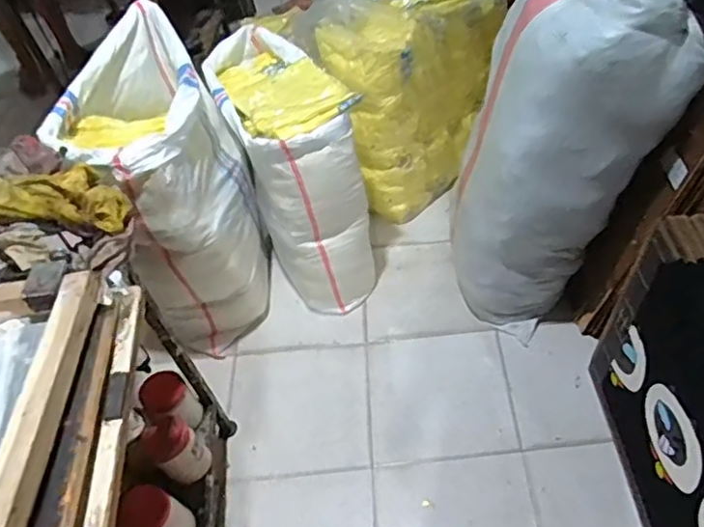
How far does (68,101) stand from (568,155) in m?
1.21

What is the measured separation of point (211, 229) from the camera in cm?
156.5

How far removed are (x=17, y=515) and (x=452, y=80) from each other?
182.6 centimetres

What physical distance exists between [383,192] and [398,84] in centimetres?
38.6

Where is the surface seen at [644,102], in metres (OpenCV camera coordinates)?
(0.606, -0.332, 1.185)

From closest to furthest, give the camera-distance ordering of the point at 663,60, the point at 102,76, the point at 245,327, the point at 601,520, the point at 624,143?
the point at 663,60 → the point at 624,143 → the point at 601,520 → the point at 102,76 → the point at 245,327

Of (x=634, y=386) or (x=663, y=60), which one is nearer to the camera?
(x=663, y=60)

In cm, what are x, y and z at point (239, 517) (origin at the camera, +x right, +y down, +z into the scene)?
(-28.3, 65.1, 152.6)

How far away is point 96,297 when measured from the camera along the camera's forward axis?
1.00 metres

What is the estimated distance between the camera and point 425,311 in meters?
1.90

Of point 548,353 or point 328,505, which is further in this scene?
point 548,353

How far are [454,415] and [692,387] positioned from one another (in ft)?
2.28

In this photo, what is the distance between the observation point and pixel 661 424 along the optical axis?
1.22m

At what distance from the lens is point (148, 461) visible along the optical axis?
1352mm

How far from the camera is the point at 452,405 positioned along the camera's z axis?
1661 millimetres

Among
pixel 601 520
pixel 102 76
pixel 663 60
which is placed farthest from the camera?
pixel 102 76

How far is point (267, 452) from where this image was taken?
5.359 feet

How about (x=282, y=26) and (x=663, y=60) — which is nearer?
(x=663, y=60)

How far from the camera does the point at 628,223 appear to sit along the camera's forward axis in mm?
1439

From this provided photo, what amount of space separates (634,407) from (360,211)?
0.94 metres

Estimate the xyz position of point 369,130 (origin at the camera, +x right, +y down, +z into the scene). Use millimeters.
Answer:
(67, -441, 2029)

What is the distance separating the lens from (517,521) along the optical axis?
1.43 metres

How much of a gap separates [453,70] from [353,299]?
34.40 inches
